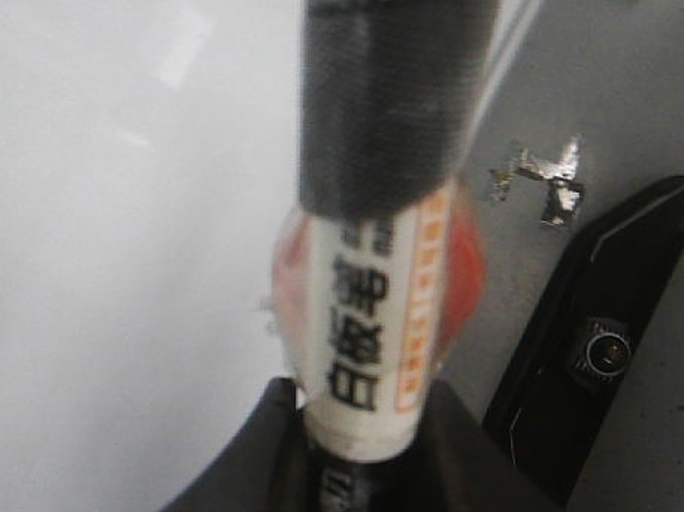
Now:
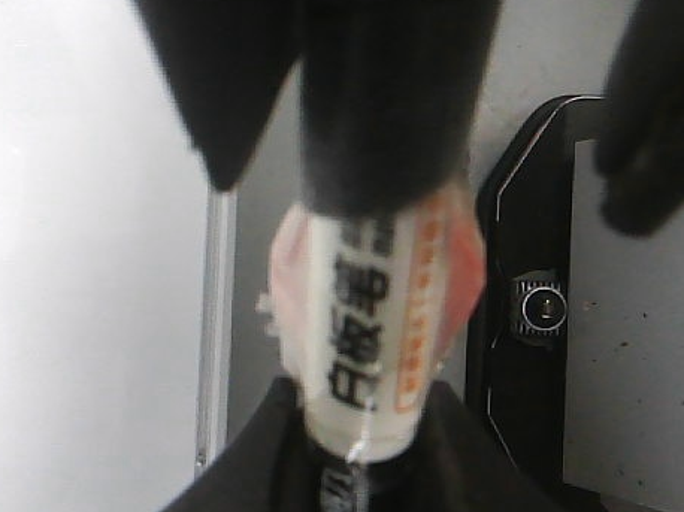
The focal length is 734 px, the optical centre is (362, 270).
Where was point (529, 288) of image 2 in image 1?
[600, 331]
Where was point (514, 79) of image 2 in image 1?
[654, 142]
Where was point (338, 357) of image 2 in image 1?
moved
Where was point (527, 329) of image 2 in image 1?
[584, 367]
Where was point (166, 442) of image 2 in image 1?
hidden
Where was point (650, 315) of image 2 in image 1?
out of view
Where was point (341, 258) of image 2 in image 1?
moved
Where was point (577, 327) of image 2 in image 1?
[634, 380]
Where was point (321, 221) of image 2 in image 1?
moved
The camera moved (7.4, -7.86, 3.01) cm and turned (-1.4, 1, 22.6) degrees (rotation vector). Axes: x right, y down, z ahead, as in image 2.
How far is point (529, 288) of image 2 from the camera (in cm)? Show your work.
Match in image 1: (600, 331)
Lens distortion: small
Without the rotation = (600, 331) rotated by (1.4, -1, -22.6) degrees = (588, 220)
Parallax in y = 220 − 288 = -68 px
Pixels from centre = 220 − 270 = -50 px
Depth = (focal length × move down − pixels from centre × move ahead) ÷ parallax = (734 × (-7.86) − (-50) × 3.01) ÷ (-68) = (-5769.24 − (-150.5)) ÷ (-68) = -5618.74 ÷ (-68) = 82.6 cm
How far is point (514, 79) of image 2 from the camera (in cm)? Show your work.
Match in image 1: (654, 142)
Lens distortion: small
Without the rotation = (654, 142) rotated by (1.4, -1, -22.6) degrees = (566, 25)
Parallax in y = 25 − 79 = -54 px
Pixels from centre = 25 − 270 = -245 px
Depth = (focal length × move down − pixels from centre × move ahead) ÷ parallax = (734 × (-7.86) − (-245) × 3.01) ÷ (-54) = (-5769.24 − (-737.45)) ÷ (-54) = -5031.79 ÷ (-54) = 93.2 cm
